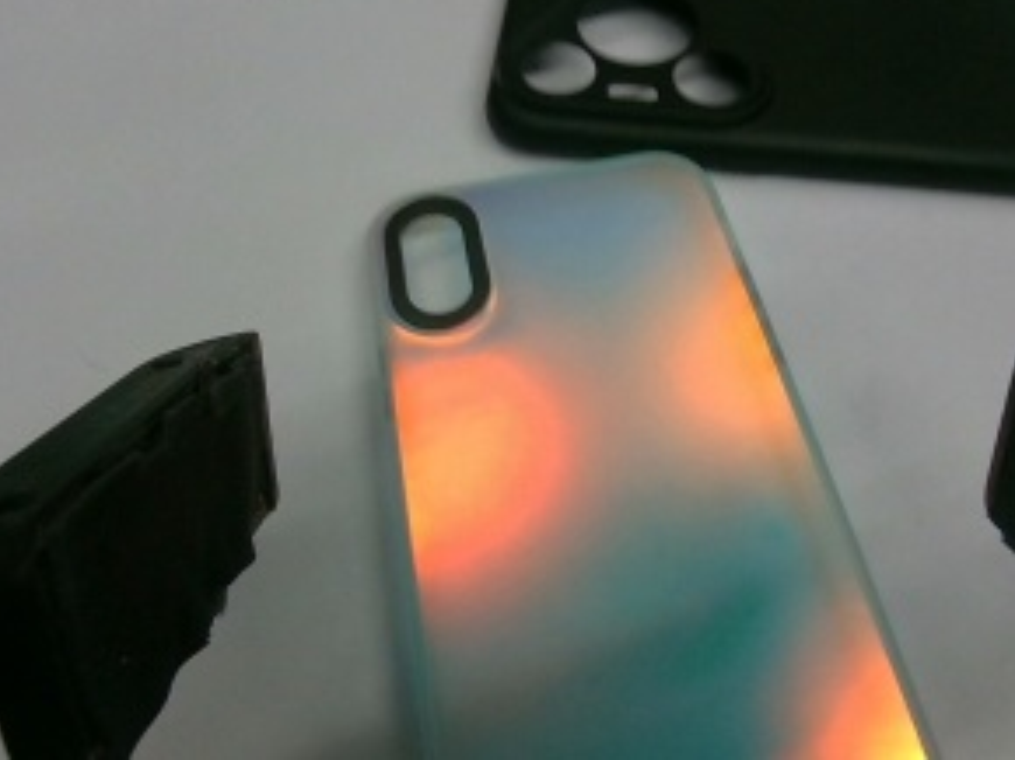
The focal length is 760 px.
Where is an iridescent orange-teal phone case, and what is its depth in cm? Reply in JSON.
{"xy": [638, 614], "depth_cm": 12.0}
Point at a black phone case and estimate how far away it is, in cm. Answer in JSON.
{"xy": [943, 71], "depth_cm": 18.0}
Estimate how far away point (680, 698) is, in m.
0.115
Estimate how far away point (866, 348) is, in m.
0.156
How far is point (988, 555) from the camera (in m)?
0.136
